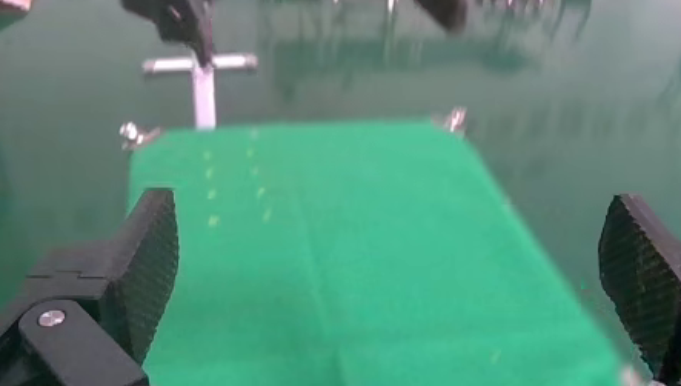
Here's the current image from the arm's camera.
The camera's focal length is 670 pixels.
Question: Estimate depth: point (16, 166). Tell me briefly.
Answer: The range from the camera to point (16, 166) is 242.8 centimeters.

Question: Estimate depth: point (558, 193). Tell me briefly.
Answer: The range from the camera to point (558, 193) is 257.2 centimeters.

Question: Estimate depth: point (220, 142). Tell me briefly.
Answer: The range from the camera to point (220, 142) is 124.0 centimeters.

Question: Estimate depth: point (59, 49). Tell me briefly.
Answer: The range from the camera to point (59, 49) is 328.6 centimeters.

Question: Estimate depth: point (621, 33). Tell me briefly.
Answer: The range from the camera to point (621, 33) is 378.7 centimeters.

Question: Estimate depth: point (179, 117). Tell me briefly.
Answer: The range from the camera to point (179, 117) is 272.1 centimeters.

